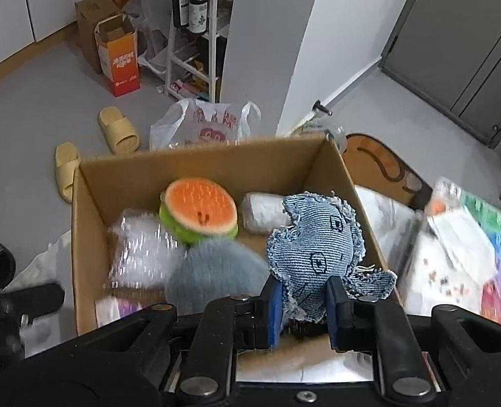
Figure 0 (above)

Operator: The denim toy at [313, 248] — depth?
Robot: The camera is 5.7 inches from the denim toy at [313, 248].
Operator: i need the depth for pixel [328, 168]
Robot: Estimated at 11.6 inches.
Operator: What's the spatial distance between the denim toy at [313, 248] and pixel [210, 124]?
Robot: Around 39.5 inches.
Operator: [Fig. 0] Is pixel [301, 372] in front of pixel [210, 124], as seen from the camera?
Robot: Yes.
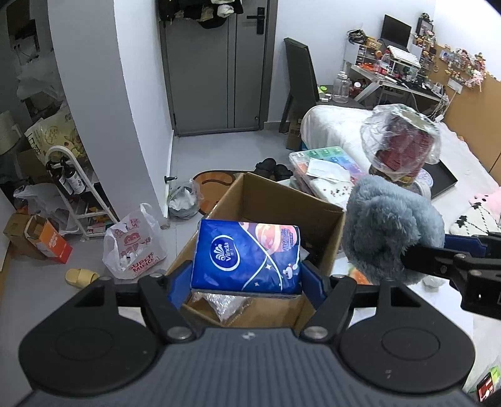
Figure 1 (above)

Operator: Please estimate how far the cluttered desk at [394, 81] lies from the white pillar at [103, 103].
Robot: Best guess: 69.7 inches.
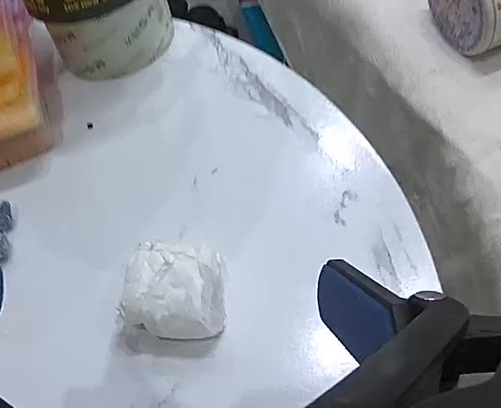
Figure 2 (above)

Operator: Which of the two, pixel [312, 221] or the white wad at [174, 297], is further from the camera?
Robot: Pixel [312, 221] is deeper.
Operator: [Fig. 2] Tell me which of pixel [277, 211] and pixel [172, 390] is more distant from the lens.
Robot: Pixel [277, 211] is deeper.
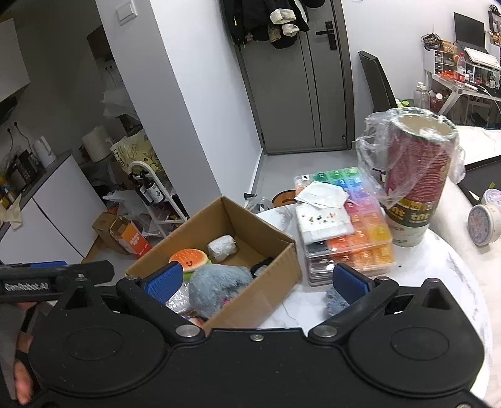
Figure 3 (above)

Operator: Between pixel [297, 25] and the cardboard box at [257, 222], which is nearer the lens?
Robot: The cardboard box at [257, 222] sits closer.
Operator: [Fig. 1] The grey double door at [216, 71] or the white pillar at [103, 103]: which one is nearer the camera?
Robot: It's the white pillar.
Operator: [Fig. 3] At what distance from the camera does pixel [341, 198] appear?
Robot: That's 14.2 inches.
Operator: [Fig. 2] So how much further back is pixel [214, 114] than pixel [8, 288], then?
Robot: 2.0 inches farther.
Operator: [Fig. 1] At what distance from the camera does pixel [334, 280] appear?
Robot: Estimated at 4.1 inches.
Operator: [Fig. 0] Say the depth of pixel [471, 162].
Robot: Roughly 58.3 inches.
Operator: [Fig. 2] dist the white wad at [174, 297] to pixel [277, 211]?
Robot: About 3.1 inches, straight-line.
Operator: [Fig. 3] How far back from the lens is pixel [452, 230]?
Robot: Around 22.8 inches.
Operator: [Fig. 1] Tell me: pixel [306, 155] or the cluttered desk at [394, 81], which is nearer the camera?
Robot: That would be pixel [306, 155].
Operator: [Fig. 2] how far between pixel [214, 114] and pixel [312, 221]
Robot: They're about 3.7 inches apart.
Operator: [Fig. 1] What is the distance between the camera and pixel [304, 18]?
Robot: Roughly 48.4 inches from the viewpoint.
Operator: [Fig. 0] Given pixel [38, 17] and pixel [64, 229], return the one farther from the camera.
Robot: Pixel [38, 17], I'd say.
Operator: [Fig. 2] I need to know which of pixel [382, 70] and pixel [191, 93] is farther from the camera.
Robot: Pixel [382, 70].
